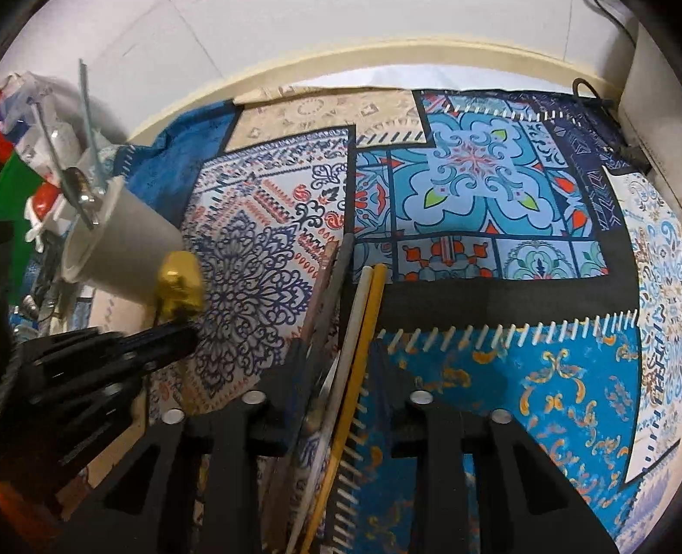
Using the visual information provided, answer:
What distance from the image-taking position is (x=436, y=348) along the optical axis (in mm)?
140

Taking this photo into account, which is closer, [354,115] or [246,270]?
[246,270]

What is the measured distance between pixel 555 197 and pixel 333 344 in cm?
19.8

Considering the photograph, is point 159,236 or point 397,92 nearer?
point 159,236

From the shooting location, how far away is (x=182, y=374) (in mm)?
172

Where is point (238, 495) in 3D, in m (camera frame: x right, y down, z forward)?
(-0.021, 0.047, 0.039)

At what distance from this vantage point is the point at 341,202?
0.619ft

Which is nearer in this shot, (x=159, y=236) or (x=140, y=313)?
(x=159, y=236)

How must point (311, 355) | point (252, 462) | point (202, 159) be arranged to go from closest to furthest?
point (252, 462)
point (311, 355)
point (202, 159)

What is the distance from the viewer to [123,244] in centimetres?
14.6

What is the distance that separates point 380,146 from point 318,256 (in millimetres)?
108

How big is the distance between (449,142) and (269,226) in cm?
16.2

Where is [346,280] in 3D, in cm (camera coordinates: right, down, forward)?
(0.4, 0.2, 16.8)

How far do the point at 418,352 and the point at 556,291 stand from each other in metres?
0.101

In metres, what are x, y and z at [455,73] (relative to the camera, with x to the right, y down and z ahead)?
(0.127, -0.221, 0.209)

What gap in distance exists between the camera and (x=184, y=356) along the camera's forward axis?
12.4 cm

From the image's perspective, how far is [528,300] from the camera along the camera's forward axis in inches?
5.28

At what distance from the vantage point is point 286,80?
0.248 m

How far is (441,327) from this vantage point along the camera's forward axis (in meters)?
0.143

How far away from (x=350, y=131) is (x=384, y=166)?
2.27 inches

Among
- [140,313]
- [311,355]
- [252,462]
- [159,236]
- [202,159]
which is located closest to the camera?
[252,462]

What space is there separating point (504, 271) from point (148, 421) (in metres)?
0.301

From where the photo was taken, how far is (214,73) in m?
0.242
